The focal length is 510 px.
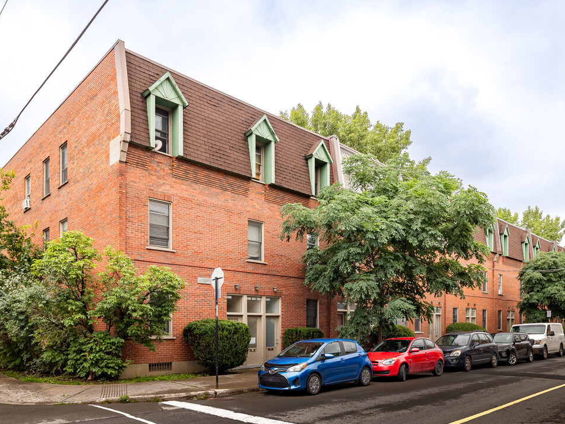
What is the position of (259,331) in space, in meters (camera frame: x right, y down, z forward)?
(-0.93, 4.75, 20.12)

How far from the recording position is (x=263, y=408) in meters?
11.1

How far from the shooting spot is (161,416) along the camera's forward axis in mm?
10111

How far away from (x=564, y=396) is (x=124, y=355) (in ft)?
40.8

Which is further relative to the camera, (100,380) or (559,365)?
(559,365)

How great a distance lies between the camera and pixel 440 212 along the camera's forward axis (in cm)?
1787

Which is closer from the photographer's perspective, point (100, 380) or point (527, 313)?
point (100, 380)

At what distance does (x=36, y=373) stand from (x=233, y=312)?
691 centimetres

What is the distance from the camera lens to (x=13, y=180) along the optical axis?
2721 cm

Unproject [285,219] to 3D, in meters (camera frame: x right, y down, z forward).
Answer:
(0.14, 0.35, 22.03)

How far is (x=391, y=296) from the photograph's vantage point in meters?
20.0

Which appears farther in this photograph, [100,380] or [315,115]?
[315,115]

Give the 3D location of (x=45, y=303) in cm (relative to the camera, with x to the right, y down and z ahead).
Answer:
(-675, 261, 1432)

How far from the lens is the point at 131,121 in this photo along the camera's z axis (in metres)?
16.4

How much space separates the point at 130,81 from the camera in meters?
16.7

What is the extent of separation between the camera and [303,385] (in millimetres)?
13076

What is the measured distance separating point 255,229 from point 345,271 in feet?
14.2

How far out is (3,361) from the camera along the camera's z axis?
56.0 feet

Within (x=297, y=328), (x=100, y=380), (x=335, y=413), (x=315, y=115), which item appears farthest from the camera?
(x=315, y=115)

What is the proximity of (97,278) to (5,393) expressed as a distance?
4.20 m

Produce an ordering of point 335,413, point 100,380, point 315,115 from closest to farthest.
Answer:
1. point 335,413
2. point 100,380
3. point 315,115

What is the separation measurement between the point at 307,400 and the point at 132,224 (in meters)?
8.06

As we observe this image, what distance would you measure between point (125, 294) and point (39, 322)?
9.73 ft
